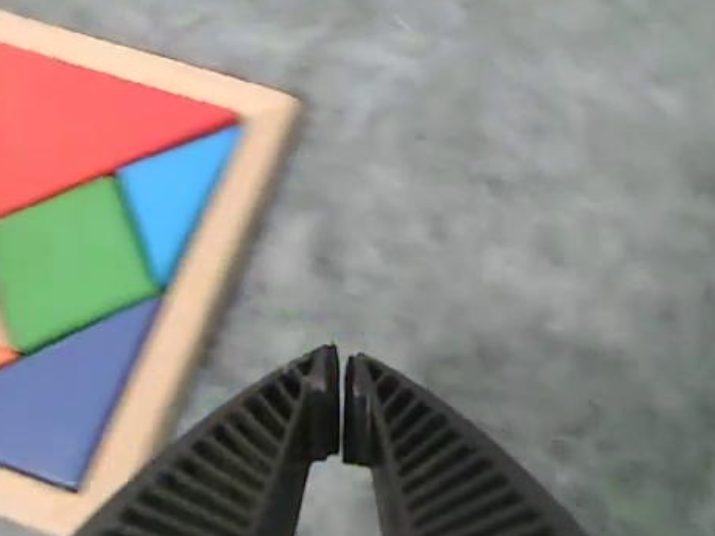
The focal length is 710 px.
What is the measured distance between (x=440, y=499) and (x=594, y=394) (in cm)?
8.9

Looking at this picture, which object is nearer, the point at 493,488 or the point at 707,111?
the point at 493,488

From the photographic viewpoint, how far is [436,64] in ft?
0.634

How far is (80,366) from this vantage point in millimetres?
173

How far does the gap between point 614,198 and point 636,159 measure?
1.2 centimetres

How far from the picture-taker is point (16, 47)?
0.194 m

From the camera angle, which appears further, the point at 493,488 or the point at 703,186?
the point at 703,186

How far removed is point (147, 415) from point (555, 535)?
0.365 ft

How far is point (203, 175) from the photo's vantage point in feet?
0.610

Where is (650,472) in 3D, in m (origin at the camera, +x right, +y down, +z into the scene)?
(0.067, 0.047, 0.163)

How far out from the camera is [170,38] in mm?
200

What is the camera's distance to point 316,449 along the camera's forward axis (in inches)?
4.56

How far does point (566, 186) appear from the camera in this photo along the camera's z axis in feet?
0.598

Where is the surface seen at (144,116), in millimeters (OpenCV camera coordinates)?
(-56, -40, 187)

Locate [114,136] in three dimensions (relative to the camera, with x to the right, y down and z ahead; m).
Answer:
(-0.063, -0.034, 0.185)

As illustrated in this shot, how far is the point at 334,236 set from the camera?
0.183 metres

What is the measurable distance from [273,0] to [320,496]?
0.443ft

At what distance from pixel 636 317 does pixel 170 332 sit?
11.4 cm

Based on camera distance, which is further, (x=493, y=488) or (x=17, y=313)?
(x=17, y=313)

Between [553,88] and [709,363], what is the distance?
0.081m

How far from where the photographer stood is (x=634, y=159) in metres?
0.183
